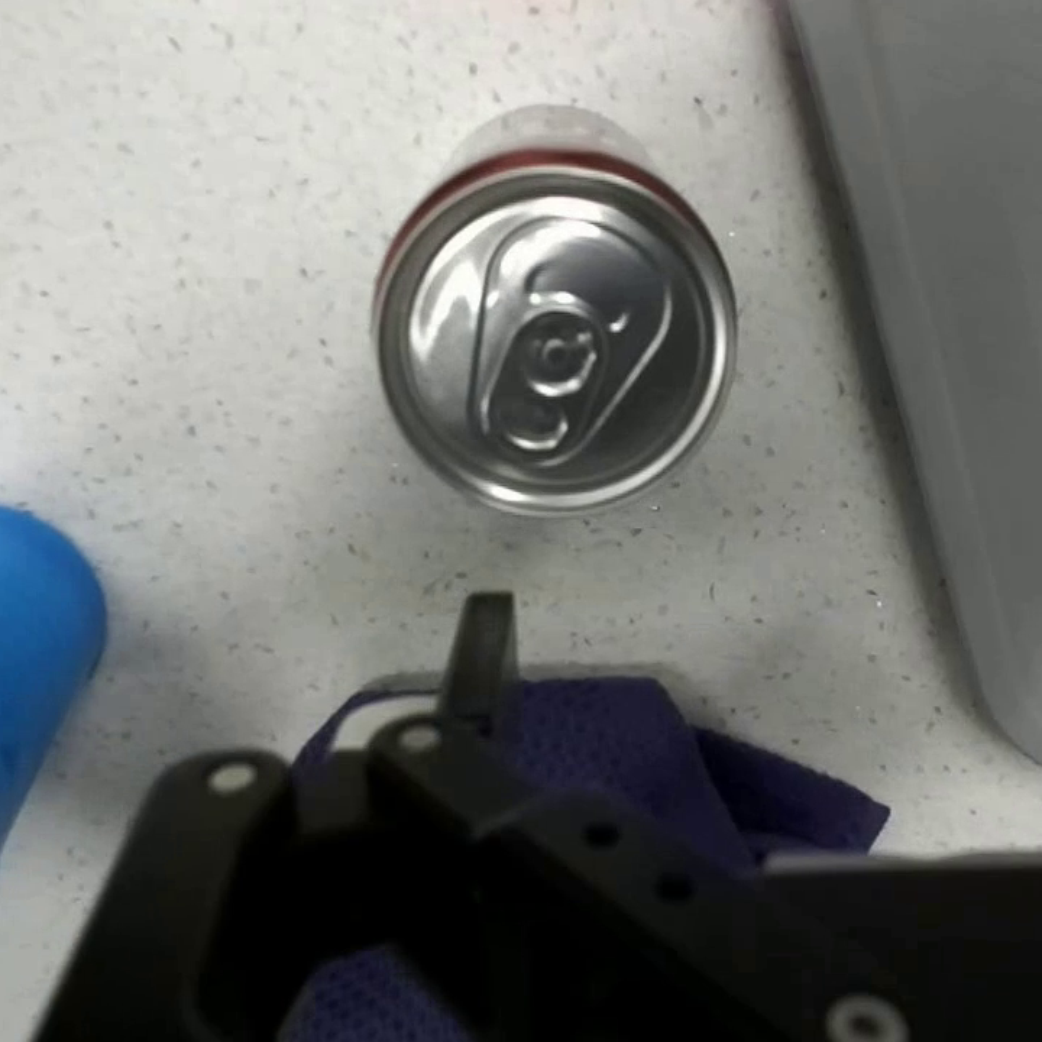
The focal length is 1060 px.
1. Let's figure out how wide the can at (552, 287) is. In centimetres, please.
Around 5.5 cm across.
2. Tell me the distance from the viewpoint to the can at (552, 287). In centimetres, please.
15.2 cm, roughly.
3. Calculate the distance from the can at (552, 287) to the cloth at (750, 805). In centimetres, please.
Roughly 20.5 cm in a straight line.
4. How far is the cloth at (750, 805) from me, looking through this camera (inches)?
Roughly 12.3 in.
